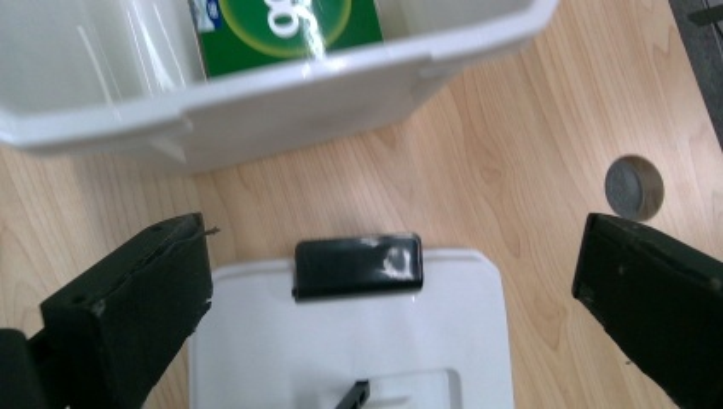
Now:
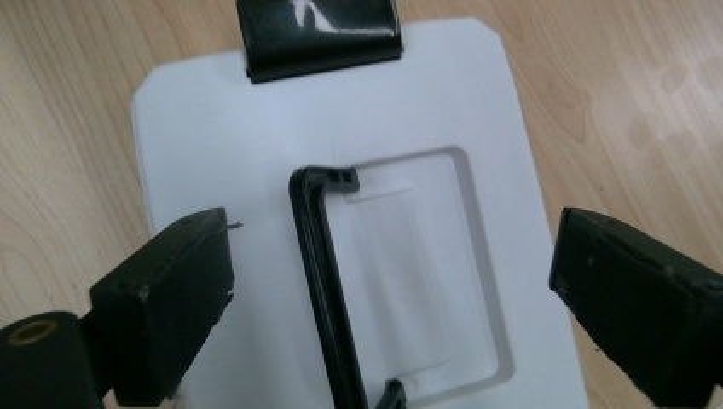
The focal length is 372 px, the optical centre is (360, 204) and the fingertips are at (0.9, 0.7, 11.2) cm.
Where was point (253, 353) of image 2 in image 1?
out of view
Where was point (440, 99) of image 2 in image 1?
[446, 328]
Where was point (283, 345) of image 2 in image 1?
out of view
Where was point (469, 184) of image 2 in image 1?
[458, 401]
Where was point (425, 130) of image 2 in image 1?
[429, 353]
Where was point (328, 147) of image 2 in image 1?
[348, 360]
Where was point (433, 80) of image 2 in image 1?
[443, 312]
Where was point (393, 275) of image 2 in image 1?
out of view
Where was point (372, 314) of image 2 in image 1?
out of view
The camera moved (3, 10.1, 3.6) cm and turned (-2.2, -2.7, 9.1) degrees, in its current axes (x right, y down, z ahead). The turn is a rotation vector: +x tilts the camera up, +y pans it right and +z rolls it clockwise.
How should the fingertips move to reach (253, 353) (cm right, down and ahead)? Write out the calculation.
Same point in image 1: out of view, so can't triangulate
Estimated depth ≈ 15.6 cm
Right of the camera = (x − centre x) × depth ÷ focal length = (253 − 360) × 15.6 ÷ 372 = -4.5 cm
Down from the camera = (y − centre y) × depth ÷ focal length = (353 − 204) × 15.6 ÷ 372 = 6.2 cm
Offset = (right, down, depth) − fingertips = (-4.5, 6.2, 15.6) − (0.9, 0.7, 11.2) = (-5.4, 5.5, 4.4) cm
Would closing now pinch that exact spot? no
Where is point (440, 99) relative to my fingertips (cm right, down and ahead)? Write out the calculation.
Same point in image 1: (446, 328)
Lens distortion: small
Without the rotation = (446, 328) rotated by (2.2, 2.7, -9.1) degrees = (481, 297)
Disparity in y = 297 − 99 = 198 px
Pixels from centre = 297 − 204 = 93 px
Depth = (focal length × move down − pixels from centre × move ahead) ÷ disparity = (372 × 10.1 − 93 × 3.6) ÷ 198 = (3757.2 − 334.8) ÷ 198 = 3422.4 ÷ 198 = 17.3 cm
Right of the camera = (x − centre x) × depth ÷ focal length = (440 − 360) × 17.3 ÷ 372 = 3.7 cm
Down from the camera = (y − centre y) × depth ÷ focal length = (99 − 204) × 17.3 ÷ 372 = -4.9 cm
Offset = (right, down, depth) − fingertips = (3.7, -4.9, 17.3) − (0.9, 0.7, 11.2) = (2.8, -5.6, 6.1) cm
Would closing now pinch that exact spot? no
